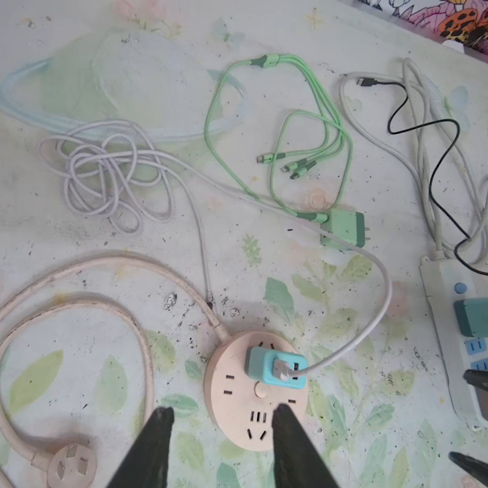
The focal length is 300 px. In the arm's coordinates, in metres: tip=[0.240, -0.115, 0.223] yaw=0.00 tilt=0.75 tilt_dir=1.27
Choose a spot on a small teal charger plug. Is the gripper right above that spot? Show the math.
Small teal charger plug: pixel (261, 357)
Where the gripper would land: (164, 364)
Error right in the picture ≈ 0.075 m
Error up in the picture ≈ 0.008 m
Picture right, in the arm's axes = (cos(yaw), sin(yaw)) = (cos(0.00), sin(0.00)) = (1.000, 0.000)
Picture up, in the arm's axes = (-sin(yaw), cos(yaw)) = (0.000, 1.000)
Move = error right * picture right + error up * picture up = 0.075 * (1.000, 0.000) + 0.008 * (0.000, 1.000) = (0.075, 0.008) m
Target = tip + move = (0.240, -0.115) + (0.075, 0.008) = (0.315, -0.107) m
Length of the move = sqrt(0.075^2 + 0.008^2) = 0.075 m
Lined up (within 0.02 m)? 0.075 >= 0.02, so no
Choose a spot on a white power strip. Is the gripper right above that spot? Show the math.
White power strip: pixel (447, 278)
Where the gripper would land: (164, 364)
Error right in the picture ≈ 0.345 m
Error up in the picture ≈ 0.087 m
Picture right, in the arm's axes = (cos(yaw), sin(yaw)) = (cos(0.00), sin(0.00)) = (1.000, 0.000)
Picture up, in the arm's axes = (-sin(yaw), cos(yaw)) = (0.000, 1.000)
Move = error right * picture right + error up * picture up = 0.345 * (1.000, 0.000) + 0.087 * (0.000, 1.000) = (0.345, 0.087) m
Target = tip + move = (0.240, -0.115) + (0.345, 0.087) = (0.585, -0.028) m
Length of the move = sqrt(0.345^2 + 0.087^2) = 0.356 m
Lined up (within 0.02 m)? 0.356 >= 0.02, so no
